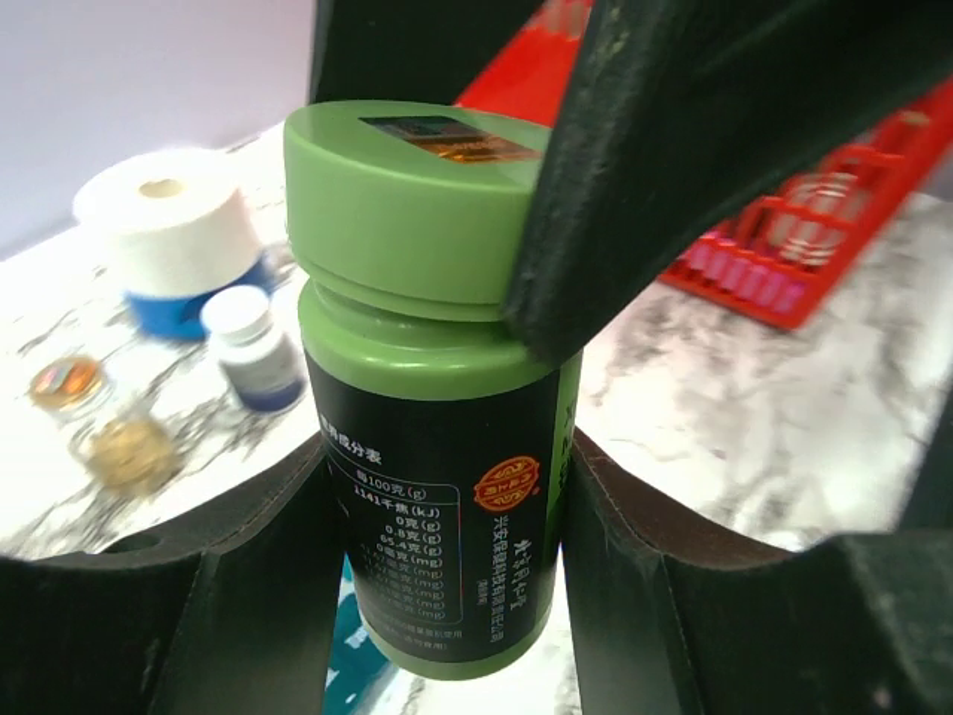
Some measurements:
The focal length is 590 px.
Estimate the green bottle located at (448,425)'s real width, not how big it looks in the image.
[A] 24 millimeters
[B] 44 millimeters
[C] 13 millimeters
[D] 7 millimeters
[B] 44 millimeters
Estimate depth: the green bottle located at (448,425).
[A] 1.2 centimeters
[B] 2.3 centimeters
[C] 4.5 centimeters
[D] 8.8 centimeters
[D] 8.8 centimeters
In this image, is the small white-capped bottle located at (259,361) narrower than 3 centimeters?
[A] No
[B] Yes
[A] No
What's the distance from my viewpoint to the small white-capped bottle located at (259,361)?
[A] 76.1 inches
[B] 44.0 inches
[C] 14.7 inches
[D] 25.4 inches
[C] 14.7 inches
